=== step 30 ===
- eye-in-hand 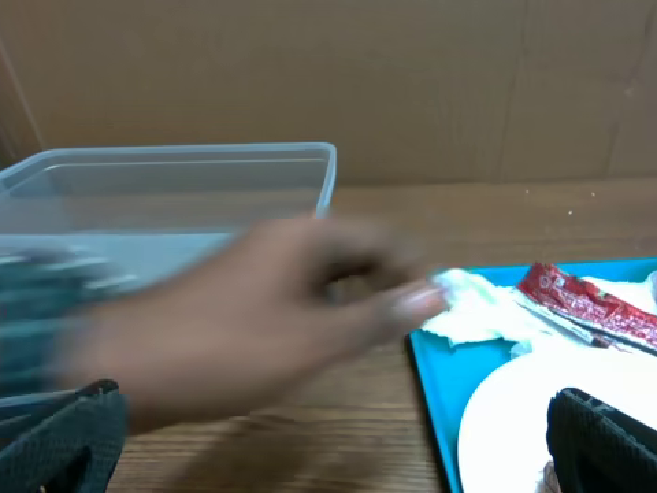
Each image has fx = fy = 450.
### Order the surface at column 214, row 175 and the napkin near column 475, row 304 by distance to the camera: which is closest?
the napkin near column 475, row 304

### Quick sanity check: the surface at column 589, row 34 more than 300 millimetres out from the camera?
yes

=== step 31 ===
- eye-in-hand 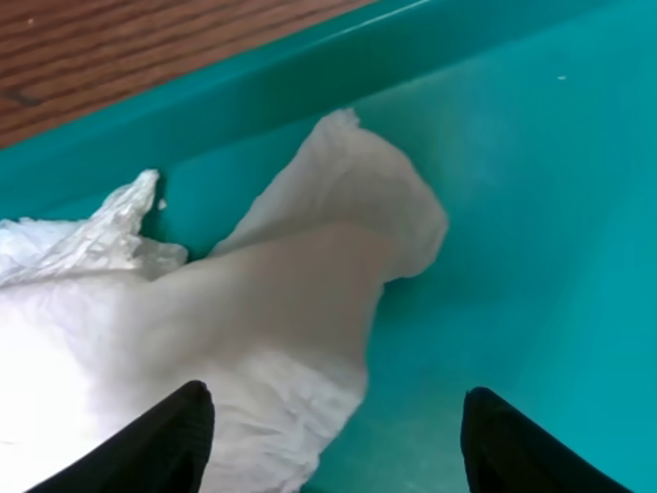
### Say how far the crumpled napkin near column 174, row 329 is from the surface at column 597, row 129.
roughly 117 millimetres

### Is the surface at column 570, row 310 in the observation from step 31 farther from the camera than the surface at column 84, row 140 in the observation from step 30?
no

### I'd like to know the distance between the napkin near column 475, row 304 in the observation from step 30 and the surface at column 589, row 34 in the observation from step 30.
roughly 387 millimetres

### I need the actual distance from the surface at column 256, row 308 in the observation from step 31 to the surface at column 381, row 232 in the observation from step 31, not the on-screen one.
roughly 34 millimetres

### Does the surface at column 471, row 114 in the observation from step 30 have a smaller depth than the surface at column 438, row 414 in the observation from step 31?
no

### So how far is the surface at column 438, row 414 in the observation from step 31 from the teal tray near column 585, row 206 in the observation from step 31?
roughly 71 millimetres

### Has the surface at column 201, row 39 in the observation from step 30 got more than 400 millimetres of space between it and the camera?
yes

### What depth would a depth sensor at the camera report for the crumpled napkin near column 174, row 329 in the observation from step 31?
roughly 104 millimetres

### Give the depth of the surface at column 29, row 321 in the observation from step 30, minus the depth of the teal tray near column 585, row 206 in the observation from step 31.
30 millimetres

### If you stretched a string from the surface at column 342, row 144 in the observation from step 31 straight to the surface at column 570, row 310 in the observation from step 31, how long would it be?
roughly 77 millimetres

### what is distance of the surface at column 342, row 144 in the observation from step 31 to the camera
roughly 113 millimetres

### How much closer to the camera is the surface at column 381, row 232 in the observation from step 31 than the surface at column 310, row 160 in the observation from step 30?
314 millimetres

